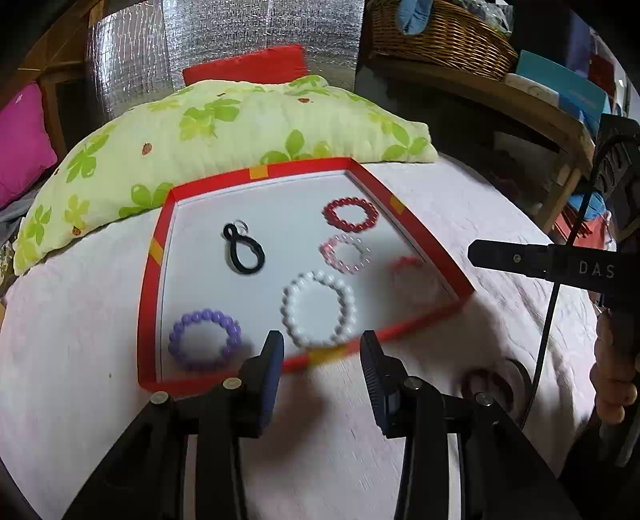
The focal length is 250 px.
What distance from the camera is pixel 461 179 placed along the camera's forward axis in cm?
42.9

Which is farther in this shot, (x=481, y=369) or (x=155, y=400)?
(x=481, y=369)

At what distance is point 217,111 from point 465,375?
17.85 inches

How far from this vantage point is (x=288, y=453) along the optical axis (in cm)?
12.4

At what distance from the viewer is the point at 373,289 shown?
0.210 m

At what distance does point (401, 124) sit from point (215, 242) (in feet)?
1.311

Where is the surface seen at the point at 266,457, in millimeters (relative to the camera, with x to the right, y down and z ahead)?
(-33, 115, 121)

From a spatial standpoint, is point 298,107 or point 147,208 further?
point 298,107

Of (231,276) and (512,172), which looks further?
(512,172)

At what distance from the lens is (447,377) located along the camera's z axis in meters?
0.159

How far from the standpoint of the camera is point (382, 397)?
7.7 cm

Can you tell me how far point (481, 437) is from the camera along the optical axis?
0.049 meters

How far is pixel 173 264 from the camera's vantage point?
21.7cm

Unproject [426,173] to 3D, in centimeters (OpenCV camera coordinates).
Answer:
(20.4, -19.3, 41.0)

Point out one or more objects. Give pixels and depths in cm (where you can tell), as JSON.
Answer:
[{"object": "black hair tie", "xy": [243, 253]}, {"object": "dark red bead bracelet", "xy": [351, 215]}, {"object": "blurred reddish ring", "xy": [406, 265]}, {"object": "red-edged tray", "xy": [149, 288], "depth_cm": 17.4}, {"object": "purple bead bracelet", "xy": [205, 340]}, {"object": "pink blanket", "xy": [80, 379]}]

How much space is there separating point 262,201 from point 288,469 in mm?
279

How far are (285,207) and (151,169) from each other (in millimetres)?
205

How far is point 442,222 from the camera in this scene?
0.301 metres
